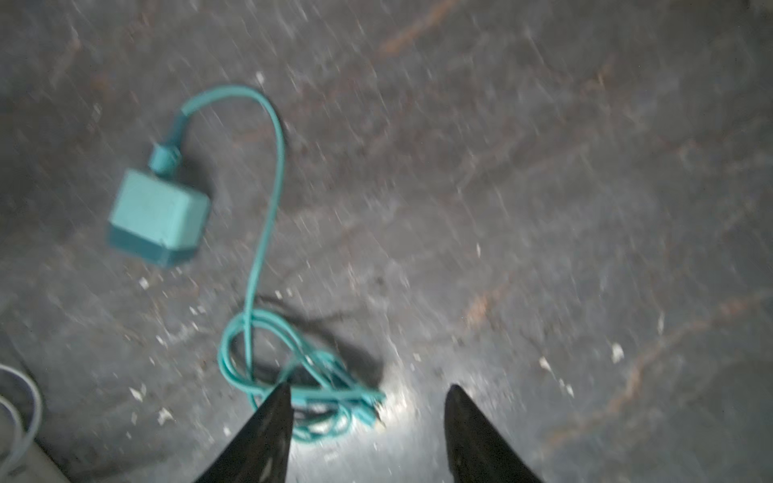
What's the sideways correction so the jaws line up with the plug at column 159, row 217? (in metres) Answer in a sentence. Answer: The TCP must translate sideways to align with the plug at column 159, row 217, by 0.119 m to the left.
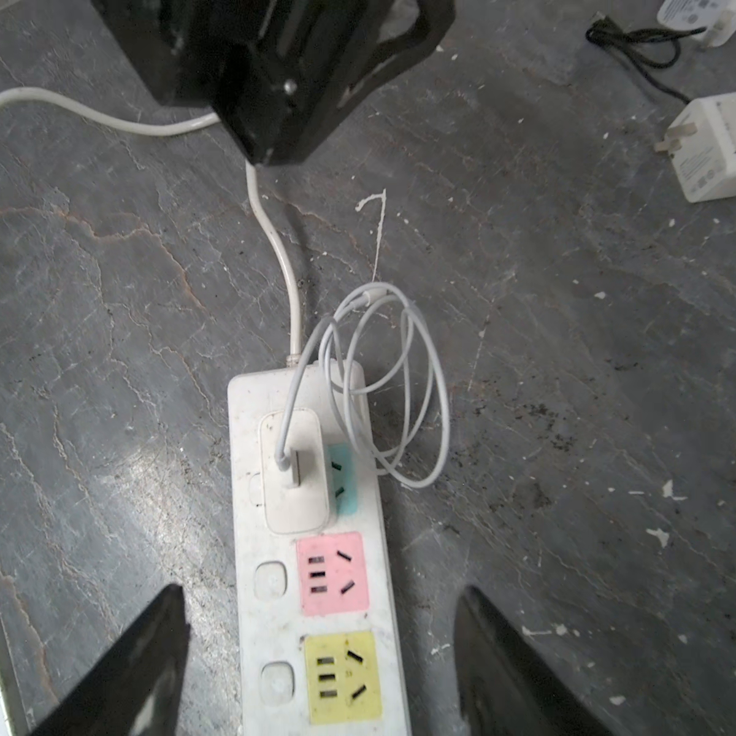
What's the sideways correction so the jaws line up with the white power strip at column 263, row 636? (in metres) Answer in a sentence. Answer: The TCP must translate sideways to align with the white power strip at column 263, row 636, by 0.027 m to the left.
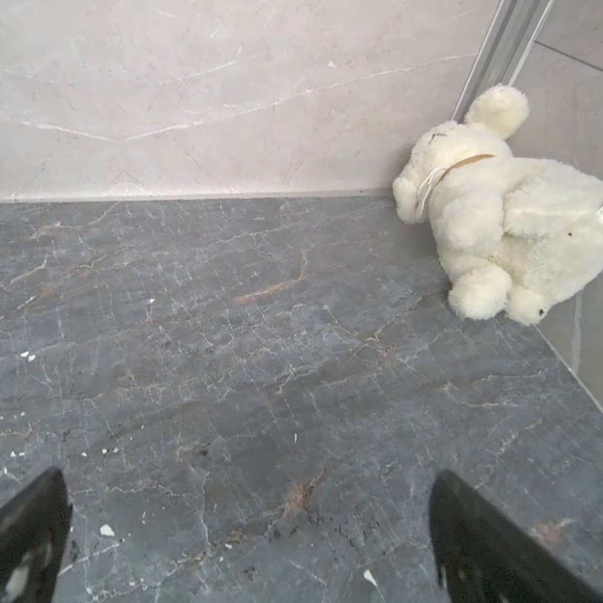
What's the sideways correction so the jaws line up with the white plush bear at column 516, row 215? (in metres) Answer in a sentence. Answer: The TCP must translate sideways to align with the white plush bear at column 516, row 215, by 0.225 m to the right.
